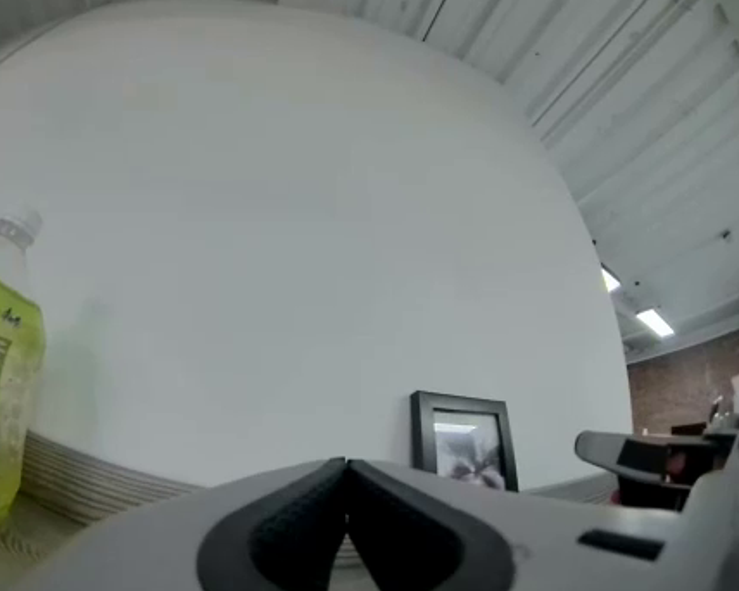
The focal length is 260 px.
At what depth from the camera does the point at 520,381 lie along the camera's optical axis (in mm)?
286

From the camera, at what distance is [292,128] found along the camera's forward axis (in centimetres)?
33.2

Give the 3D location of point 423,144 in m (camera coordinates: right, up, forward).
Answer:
(0.097, 0.265, 0.433)

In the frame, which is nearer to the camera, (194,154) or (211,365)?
(211,365)

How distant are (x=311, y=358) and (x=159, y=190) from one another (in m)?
0.243

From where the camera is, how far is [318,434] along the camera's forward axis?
18.4cm

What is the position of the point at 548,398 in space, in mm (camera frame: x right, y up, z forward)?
(237, -127, 294)

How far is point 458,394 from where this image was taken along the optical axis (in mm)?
246

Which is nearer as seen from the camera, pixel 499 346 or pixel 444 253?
pixel 499 346

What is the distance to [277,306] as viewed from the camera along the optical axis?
0.218 m

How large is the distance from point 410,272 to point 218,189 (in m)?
0.227

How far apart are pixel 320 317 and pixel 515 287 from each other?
284mm

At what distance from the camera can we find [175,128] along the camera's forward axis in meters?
0.266

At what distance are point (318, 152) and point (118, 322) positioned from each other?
0.300 m

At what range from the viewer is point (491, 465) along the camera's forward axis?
0.205 m

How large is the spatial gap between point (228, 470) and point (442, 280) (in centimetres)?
28.3

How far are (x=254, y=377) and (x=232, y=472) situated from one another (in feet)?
0.248

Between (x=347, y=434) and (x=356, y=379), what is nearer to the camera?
(x=347, y=434)

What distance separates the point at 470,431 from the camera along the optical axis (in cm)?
22.1

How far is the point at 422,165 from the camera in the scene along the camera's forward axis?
15.63 inches

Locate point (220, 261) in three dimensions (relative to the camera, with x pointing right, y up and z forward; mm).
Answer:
(-135, 34, 216)

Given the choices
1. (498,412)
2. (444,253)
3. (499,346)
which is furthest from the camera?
(444,253)

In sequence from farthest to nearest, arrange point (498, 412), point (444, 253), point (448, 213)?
point (448, 213) → point (444, 253) → point (498, 412)
